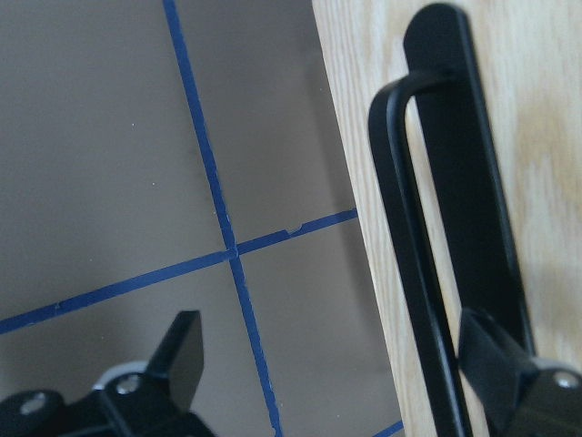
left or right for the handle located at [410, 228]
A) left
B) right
B) right
